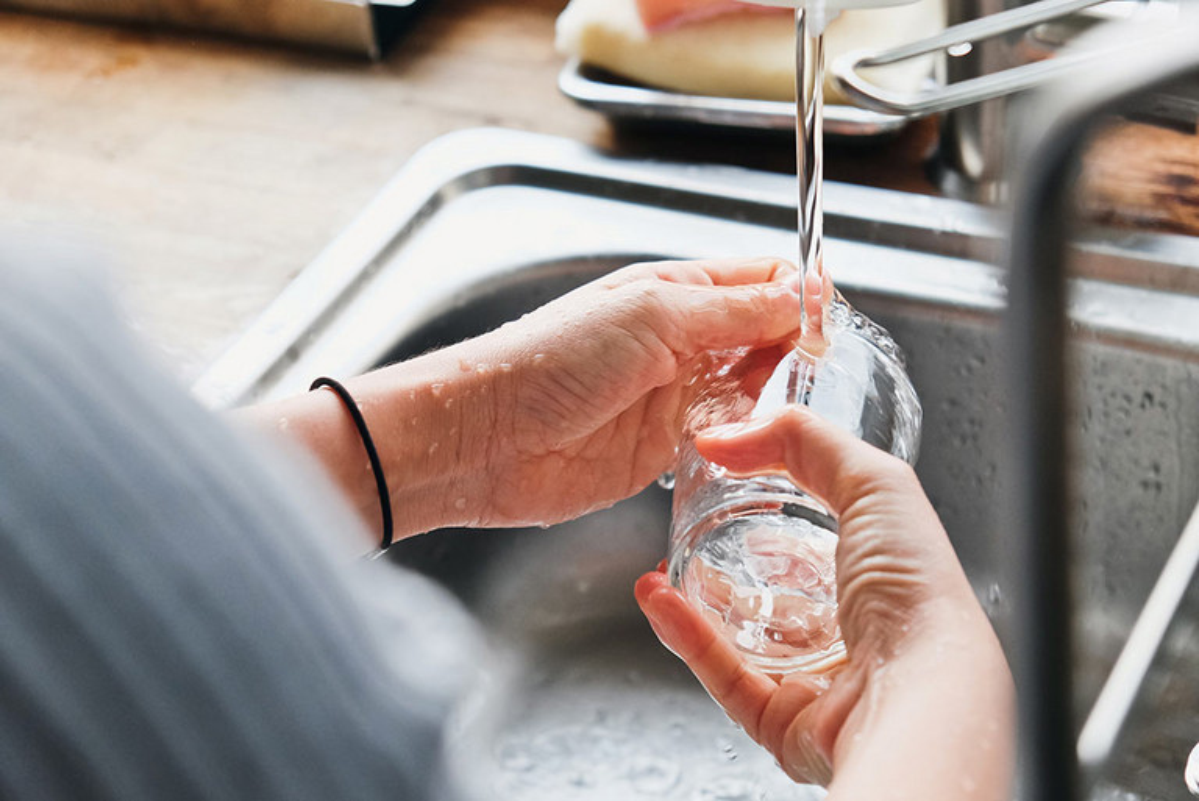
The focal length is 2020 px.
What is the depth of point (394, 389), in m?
0.63
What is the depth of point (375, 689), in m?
0.38
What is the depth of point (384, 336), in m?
0.71
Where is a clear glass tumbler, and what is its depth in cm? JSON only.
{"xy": [772, 517], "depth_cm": 60.2}
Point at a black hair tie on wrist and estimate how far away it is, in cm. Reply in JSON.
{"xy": [370, 455], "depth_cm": 62.3}
